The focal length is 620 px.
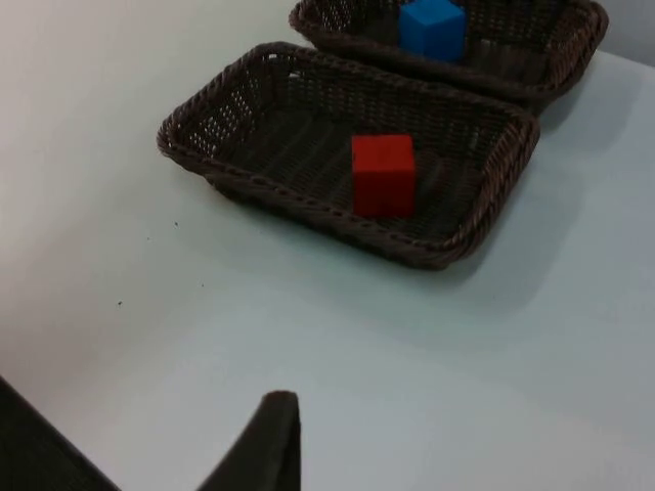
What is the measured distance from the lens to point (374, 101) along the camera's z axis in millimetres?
590

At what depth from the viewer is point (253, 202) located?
54.6cm

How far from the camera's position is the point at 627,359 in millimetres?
444

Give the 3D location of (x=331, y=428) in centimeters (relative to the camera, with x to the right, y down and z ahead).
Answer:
(0.3, 11.0, 41.6)

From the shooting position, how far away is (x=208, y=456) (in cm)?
40.6

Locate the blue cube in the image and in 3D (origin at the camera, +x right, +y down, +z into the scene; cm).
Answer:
(432, 27), at (10.5, -23.4, 62.3)

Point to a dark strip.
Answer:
(31,450)

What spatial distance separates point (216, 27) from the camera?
2.539 ft

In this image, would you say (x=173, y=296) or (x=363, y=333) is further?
(x=173, y=296)

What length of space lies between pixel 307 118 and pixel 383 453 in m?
0.35

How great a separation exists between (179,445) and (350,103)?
0.36 m

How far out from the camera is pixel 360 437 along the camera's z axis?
41.2cm

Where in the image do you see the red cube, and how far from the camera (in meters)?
(384, 174), 0.492 meters

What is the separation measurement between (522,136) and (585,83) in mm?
217

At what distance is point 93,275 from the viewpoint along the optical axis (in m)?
0.51

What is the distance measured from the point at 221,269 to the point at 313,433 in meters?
0.17

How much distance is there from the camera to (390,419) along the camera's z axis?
0.42 meters

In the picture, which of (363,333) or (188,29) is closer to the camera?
(363,333)

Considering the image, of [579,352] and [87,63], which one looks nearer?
[579,352]

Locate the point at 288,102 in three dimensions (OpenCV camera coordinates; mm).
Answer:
(-39, -163, 633)
